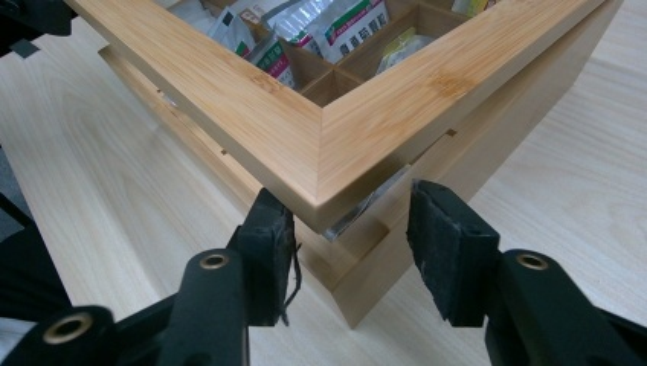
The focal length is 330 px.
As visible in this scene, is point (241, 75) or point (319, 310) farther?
point (319, 310)

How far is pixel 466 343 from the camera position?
0.158 m

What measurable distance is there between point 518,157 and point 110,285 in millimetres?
269

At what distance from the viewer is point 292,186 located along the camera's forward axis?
0.074m

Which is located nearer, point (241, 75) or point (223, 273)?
point (223, 273)

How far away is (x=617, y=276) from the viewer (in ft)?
0.536

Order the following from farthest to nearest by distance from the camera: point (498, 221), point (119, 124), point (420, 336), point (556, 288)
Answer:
1. point (119, 124)
2. point (498, 221)
3. point (420, 336)
4. point (556, 288)

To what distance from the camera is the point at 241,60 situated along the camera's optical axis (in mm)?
105

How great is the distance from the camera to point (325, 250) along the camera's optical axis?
0.117 meters

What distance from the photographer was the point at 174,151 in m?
0.262

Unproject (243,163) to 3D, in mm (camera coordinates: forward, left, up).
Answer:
(90, 21, 5)

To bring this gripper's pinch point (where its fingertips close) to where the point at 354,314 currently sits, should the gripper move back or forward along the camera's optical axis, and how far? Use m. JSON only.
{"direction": "forward", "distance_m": 0.041}

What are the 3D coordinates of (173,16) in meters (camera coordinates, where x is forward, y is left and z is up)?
(0.146, 0.067, 0.074)

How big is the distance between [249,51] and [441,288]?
16.7cm

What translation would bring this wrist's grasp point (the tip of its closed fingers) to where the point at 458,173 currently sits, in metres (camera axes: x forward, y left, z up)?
(0.019, -0.045, 0.010)

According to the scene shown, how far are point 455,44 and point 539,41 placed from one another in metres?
0.033

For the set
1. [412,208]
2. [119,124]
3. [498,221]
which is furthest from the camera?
[119,124]

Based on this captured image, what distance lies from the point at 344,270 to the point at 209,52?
0.286 ft

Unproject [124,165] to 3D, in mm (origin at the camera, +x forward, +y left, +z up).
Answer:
(263, 158, 14)

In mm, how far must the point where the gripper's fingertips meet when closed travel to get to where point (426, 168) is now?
29

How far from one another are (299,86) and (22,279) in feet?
1.064

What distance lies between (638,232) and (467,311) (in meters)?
0.166

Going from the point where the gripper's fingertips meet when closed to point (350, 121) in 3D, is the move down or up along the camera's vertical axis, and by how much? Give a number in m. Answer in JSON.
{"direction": "up", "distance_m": 0.022}

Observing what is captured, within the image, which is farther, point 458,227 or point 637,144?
point 637,144

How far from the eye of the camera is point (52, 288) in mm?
304

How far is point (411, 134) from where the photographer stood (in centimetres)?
8.2

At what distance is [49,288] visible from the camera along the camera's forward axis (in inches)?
11.97
